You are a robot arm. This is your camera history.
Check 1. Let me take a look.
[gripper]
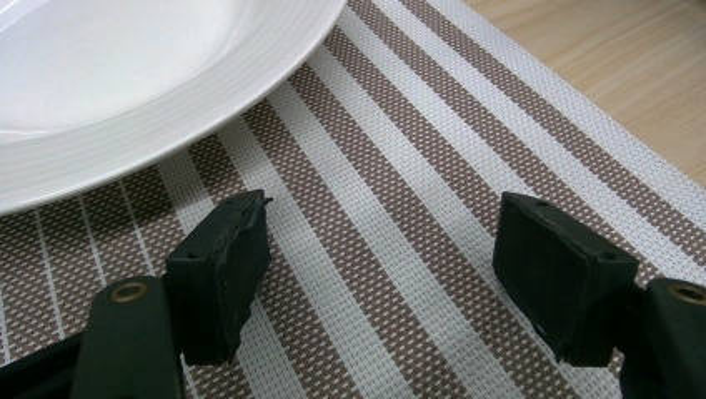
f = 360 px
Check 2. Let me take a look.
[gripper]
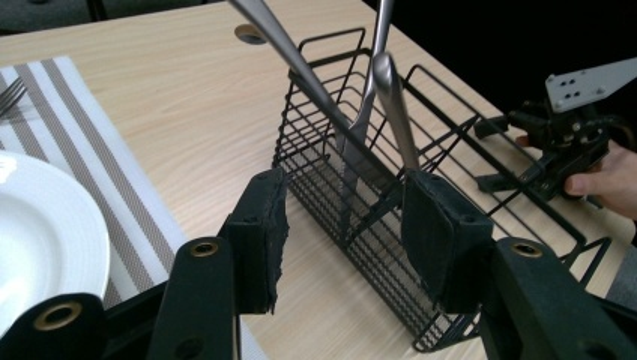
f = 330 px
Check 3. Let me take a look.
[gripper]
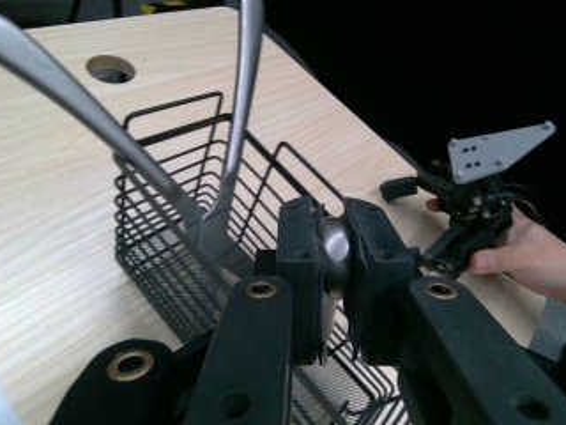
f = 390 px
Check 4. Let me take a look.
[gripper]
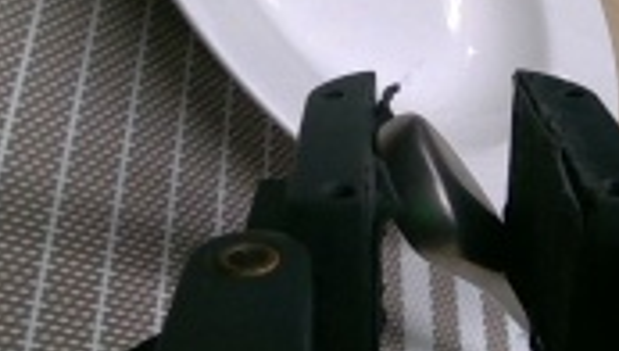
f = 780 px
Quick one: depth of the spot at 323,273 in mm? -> 78 mm
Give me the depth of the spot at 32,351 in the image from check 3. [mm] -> 250 mm
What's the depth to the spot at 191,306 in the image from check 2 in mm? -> 55 mm
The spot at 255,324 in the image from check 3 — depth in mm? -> 62 mm
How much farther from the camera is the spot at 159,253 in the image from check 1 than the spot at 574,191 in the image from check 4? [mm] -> 27 mm
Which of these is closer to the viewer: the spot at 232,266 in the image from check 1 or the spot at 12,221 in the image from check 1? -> The spot at 232,266 in the image from check 1
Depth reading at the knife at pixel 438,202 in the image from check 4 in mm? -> 92 mm
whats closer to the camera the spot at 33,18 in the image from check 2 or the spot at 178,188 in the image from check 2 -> The spot at 178,188 in the image from check 2
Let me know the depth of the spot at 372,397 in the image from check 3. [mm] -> 277 mm
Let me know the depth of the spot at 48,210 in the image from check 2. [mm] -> 229 mm
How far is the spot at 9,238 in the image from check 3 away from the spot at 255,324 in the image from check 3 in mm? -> 298 mm
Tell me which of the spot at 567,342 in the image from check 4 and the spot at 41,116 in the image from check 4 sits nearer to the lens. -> The spot at 567,342 in the image from check 4
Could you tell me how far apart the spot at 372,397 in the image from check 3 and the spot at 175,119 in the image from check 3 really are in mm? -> 323 mm
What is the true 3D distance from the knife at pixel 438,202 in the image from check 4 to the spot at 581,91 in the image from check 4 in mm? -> 24 mm
